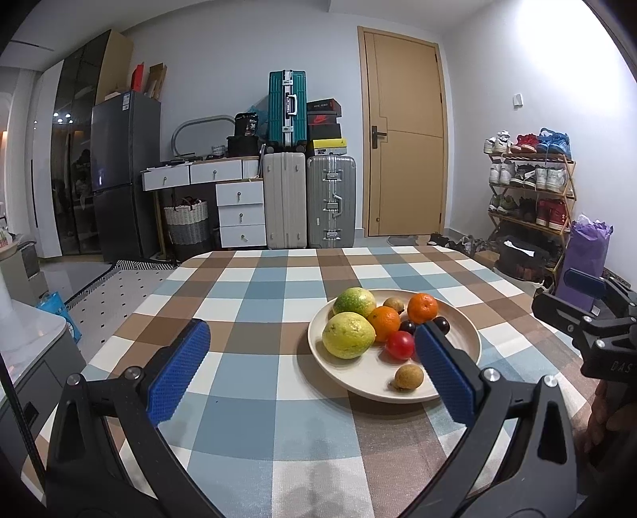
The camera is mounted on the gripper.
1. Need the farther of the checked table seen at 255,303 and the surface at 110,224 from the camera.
The surface at 110,224.
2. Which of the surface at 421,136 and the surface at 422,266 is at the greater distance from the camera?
The surface at 421,136.
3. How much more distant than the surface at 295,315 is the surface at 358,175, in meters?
Around 1.83 metres.
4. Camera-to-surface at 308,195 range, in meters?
Around 1.70 metres.
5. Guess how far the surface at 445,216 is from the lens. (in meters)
Around 2.34 metres.
